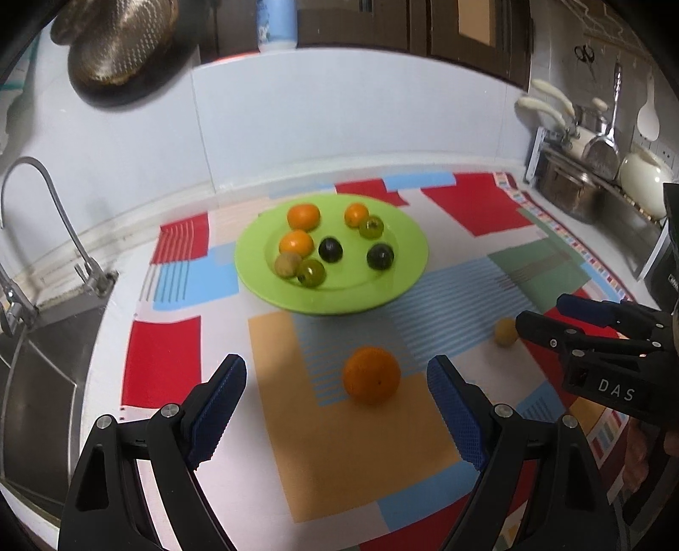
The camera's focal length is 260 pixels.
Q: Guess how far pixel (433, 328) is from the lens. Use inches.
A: 8.7 in
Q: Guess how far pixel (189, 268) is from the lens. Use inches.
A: 11.5 in
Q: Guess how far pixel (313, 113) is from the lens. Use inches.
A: 12.7 in
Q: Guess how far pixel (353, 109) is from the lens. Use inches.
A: 13.1 in
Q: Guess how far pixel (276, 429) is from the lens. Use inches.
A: 6.4 in
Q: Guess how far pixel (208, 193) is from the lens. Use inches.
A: 13.8 in
